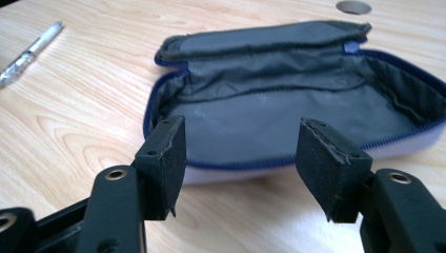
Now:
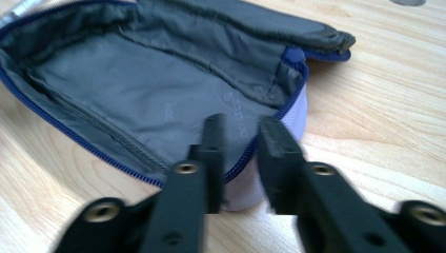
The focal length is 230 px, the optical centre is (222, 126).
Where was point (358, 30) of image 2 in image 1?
hidden
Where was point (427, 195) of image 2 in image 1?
hidden
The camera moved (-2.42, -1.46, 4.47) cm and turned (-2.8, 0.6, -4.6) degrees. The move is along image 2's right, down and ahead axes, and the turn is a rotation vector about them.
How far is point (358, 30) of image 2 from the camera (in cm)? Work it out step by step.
Match in image 1: hidden, so can't triangulate
Estimated depth ≈ 24.7 cm
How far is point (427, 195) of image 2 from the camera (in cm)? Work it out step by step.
Match in image 1: hidden, so can't triangulate
Estimated depth ≈ 14.0 cm
